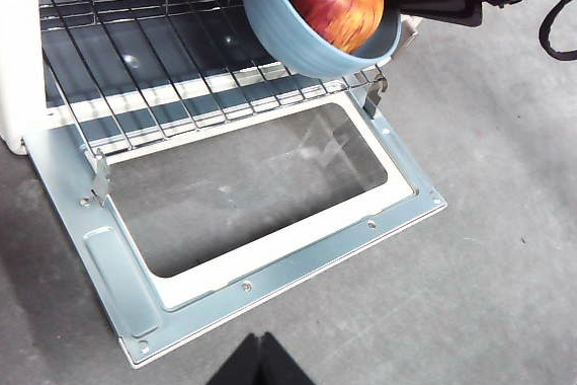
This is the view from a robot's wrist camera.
<question>Hauling the oven at pixel (211, 175) over to the apple at pixel (346, 16), which side of the oven at pixel (211, 175) is the leading side, right or left?</question>
<answer>right</answer>
<question>Suppose a straight sweep across the picture passes the oven at pixel (211, 175) and then the apple at pixel (346, 16). Does it end on the right or left side?</question>
<answer>right</answer>
<question>A scan reads the image's pixels row by row starting from the top. Which does it reach first, the oven at pixel (211, 175) or the apple at pixel (346, 16)?</question>
<answer>the apple</answer>
